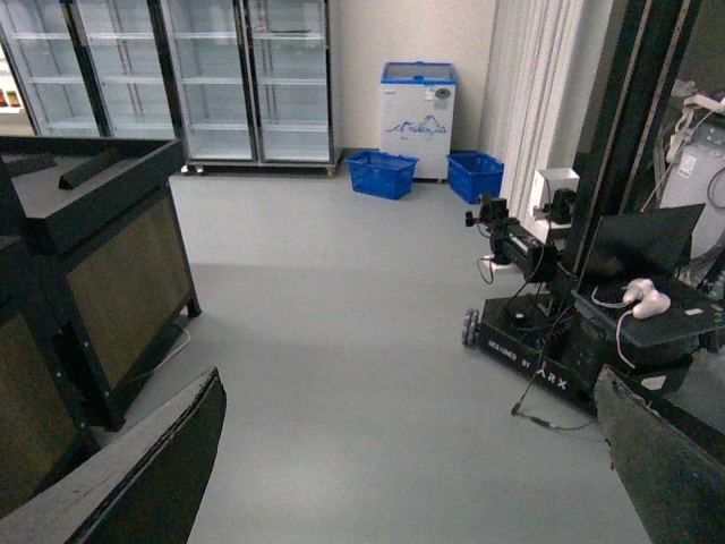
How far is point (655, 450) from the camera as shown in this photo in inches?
3.20

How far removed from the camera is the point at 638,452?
86 mm

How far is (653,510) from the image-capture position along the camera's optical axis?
0.271 ft

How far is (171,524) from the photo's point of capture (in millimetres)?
80

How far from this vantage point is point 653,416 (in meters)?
0.082

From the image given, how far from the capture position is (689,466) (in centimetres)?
7.4

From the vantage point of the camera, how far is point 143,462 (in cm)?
7.1

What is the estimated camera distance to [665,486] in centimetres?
7.9

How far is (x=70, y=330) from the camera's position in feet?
3.665

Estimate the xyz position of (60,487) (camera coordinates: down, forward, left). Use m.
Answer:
(0.031, 0.066, 0.045)

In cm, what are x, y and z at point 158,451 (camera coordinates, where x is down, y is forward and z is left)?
(2.9, 7.4, 3.4)
